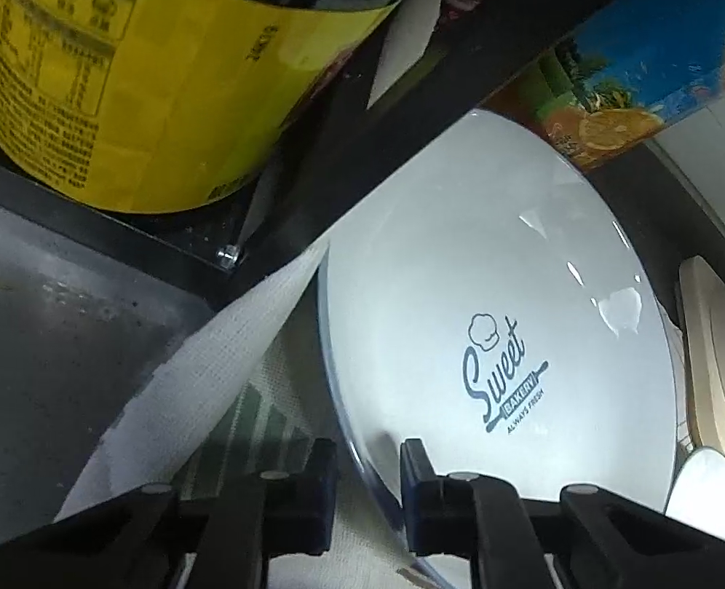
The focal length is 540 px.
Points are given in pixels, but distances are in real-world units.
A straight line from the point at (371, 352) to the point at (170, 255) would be 0.08 meters long.
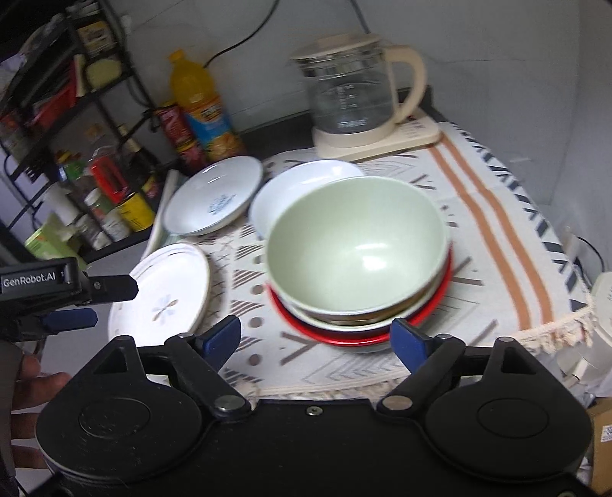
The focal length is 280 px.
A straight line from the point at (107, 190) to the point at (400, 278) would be 0.51 meters long.
